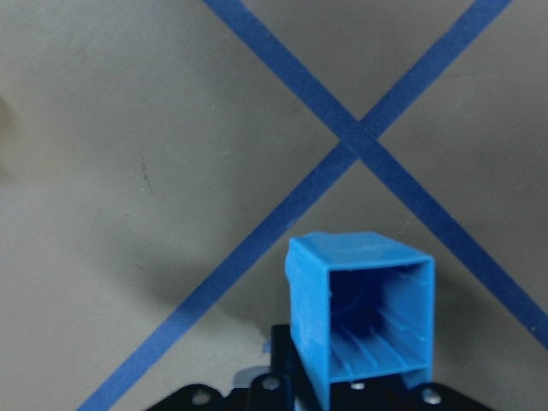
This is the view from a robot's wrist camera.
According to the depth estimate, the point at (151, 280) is 6.5 inches from the camera.
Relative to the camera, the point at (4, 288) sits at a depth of 6.6 inches.
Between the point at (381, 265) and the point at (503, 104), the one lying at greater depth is the point at (503, 104).
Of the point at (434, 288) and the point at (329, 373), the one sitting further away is the point at (434, 288).
